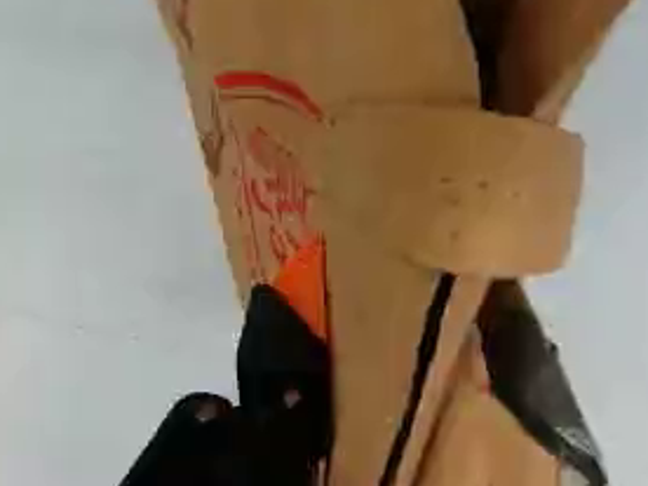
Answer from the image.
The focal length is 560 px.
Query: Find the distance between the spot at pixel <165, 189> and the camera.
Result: The depth is 64.4 centimetres.
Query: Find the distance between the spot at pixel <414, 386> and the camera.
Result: The depth is 10.7 centimetres.
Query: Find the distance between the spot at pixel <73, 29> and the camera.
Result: The depth is 60.8 centimetres.
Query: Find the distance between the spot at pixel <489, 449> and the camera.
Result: The depth is 11.1 centimetres.
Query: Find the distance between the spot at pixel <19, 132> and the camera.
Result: The depth is 63.3 centimetres.
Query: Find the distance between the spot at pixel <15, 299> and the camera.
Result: The depth is 67.3 centimetres.
